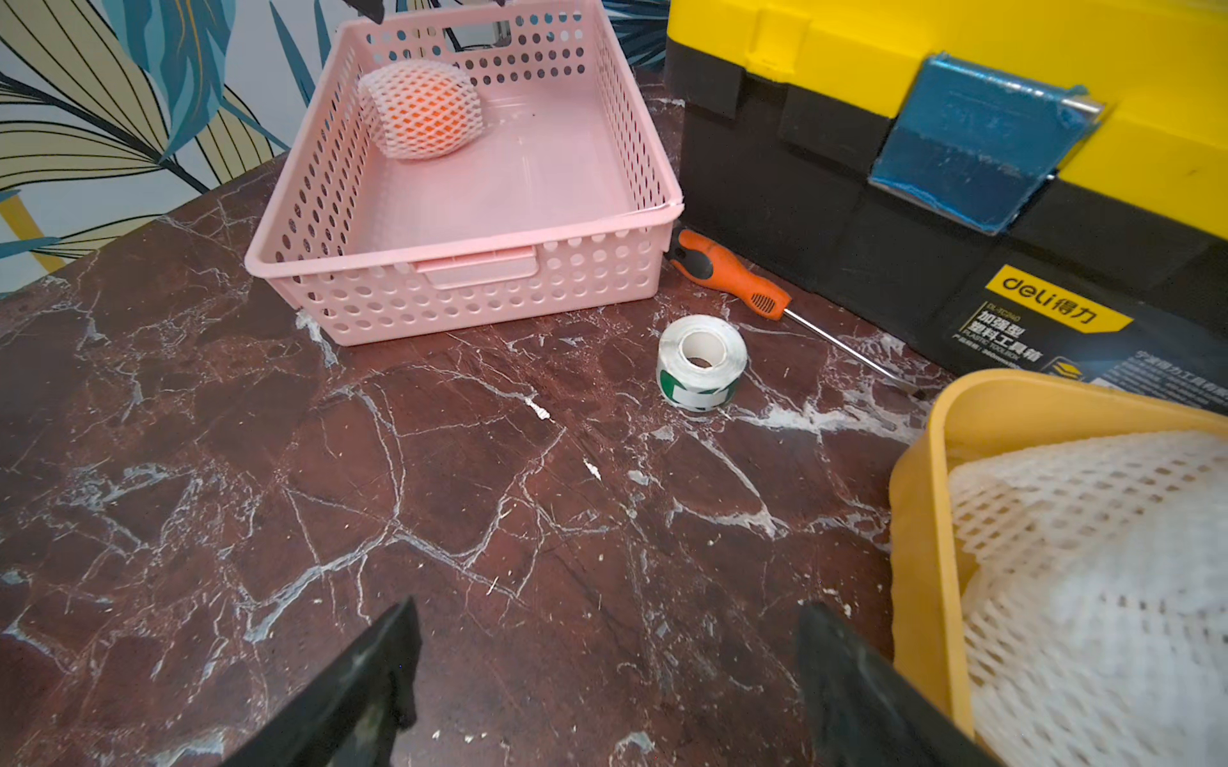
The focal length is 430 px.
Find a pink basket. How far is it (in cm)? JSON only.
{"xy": [441, 275], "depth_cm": 26.0}
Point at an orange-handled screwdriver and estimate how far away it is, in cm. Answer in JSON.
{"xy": [705, 262], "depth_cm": 31.3}
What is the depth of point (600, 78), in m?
0.441
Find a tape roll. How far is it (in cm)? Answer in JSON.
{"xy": [697, 387], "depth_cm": 25.7}
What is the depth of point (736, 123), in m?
0.273
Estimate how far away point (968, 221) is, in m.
0.210
